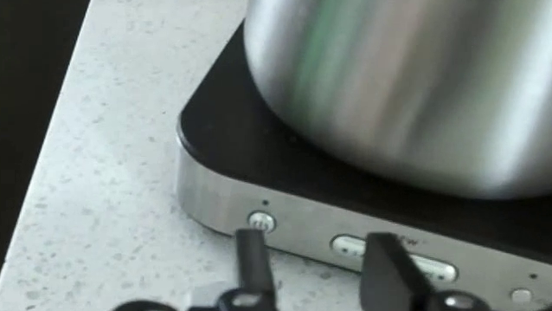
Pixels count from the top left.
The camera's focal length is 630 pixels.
Compute the norm of the vector from the spot at pixel [109, 33] to the grey-white counter near [91, 240]. (Unit: centimeters) Return JSON.
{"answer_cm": 16.6}
How far does the small round button near [522, 295] lie from the point of view of this shot? (Unit: centimeters) Return JSON.
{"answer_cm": 21.2}
Figure out whether the spot at pixel [109, 33] or the grey-white counter near [91, 240] is nearer the camera. Return JSON.
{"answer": "grey-white counter near [91, 240]"}
If I drew a straight line from the spot at pixel [217, 22] to the small round button near [522, 295], how long would it be? (Unit: centimeters) Return JSON.
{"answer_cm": 24.1}
The spot at pixel [217, 22] is less than 50 centimeters from camera, true? Return JSON.
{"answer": true}
Where along the depth axis is the spot at pixel [497, 294], counting from the camera? (Unit: centimeters) Return JSON.
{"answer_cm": 21.4}
Is the spot at pixel [375, 246] or the spot at pixel [327, 228] the nearer one? Return JSON.
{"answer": "spot at pixel [375, 246]"}
Tell me the distance between the spot at pixel [497, 294] and the spot at pixel [289, 48]. (Unit: centimeters) Return JSON.
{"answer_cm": 10.6}
